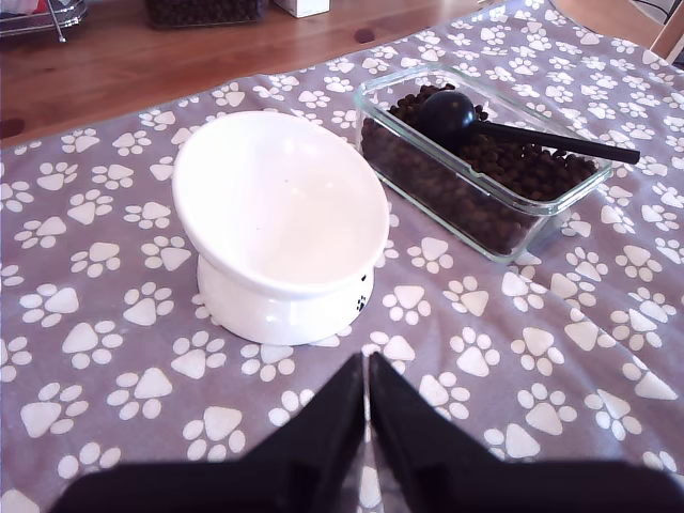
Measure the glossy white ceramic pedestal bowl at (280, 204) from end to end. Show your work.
Real size ≈ 14.9 cm
Opposite edges: (255, 111), (319, 340)
Apparent size = √((319 − 255)² + (340 − 111)²) = 238 px
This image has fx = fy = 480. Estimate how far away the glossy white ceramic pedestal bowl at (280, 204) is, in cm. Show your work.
Depth = focal length × real size ÷ apparent size = 480 × 14.9 ÷ 238 = 30.1 cm
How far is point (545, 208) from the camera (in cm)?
30.8
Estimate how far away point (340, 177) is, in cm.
32.5
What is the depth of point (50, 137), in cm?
40.9
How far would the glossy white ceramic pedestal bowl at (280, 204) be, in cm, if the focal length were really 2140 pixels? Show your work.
Depth = focal length × real size ÷ apparent size = 2140 × 14.9 ÷ 238 = 134.0 cm
